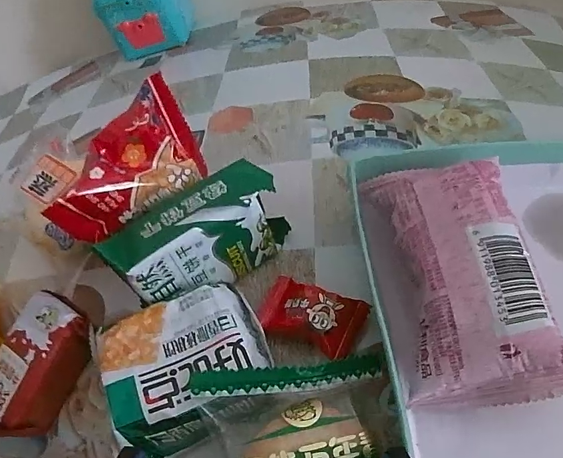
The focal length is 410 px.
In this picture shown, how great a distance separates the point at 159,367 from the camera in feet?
0.449

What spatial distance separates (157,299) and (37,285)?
0.349 feet

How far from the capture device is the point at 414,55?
29.6 centimetres

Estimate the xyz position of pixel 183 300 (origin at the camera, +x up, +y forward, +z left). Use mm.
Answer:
(-27, 155, 38)

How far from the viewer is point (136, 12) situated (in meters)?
0.340

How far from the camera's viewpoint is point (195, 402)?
4.95 inches

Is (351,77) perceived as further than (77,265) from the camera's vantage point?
Yes

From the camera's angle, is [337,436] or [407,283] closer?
[337,436]

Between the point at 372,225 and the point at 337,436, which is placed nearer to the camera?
the point at 337,436

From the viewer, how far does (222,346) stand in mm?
139

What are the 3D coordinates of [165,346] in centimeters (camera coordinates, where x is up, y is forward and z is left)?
(-4.2, 14.3, 4.3)

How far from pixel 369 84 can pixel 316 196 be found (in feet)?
0.379

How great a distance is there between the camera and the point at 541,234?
0.175 metres

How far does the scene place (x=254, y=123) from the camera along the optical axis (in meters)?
0.262

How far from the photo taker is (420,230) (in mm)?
144

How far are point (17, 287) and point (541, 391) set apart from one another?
275mm

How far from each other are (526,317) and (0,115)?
1.792 feet

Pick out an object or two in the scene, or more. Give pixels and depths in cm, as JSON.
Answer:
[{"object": "pink packet", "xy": [473, 281], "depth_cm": 12.3}, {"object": "small red candy", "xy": [313, 314], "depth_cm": 15.2}, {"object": "teal box", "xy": [146, 13], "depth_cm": 34.3}, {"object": "red pack", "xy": [133, 167], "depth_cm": 16.8}]
